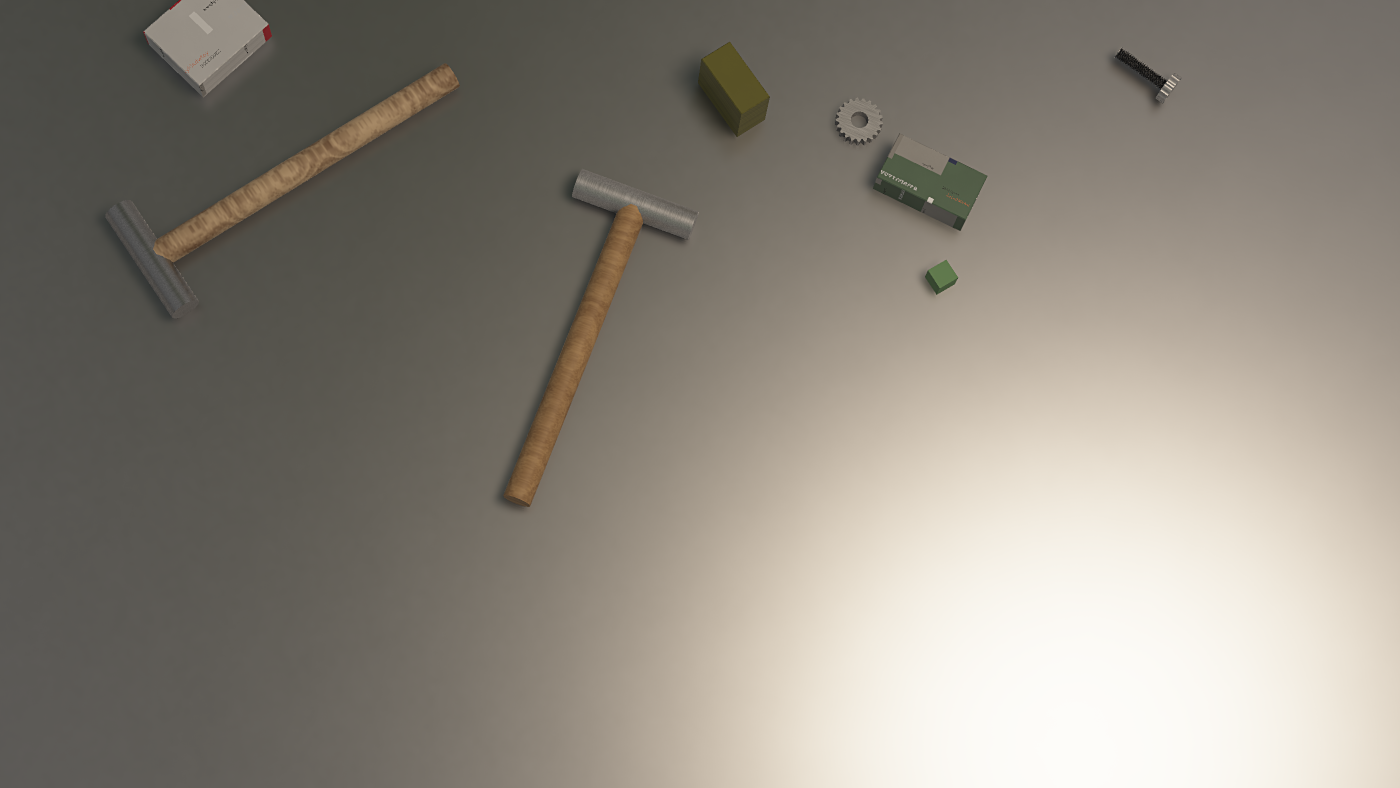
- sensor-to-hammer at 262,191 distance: 2.17 m
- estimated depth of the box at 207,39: 2.20 m
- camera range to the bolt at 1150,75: 2.25 m
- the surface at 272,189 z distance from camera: 2.18 m
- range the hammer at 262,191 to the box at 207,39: 0.15 m
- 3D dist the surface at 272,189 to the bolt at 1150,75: 0.79 m
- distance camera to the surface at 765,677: 2.11 m
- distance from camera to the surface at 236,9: 2.21 m
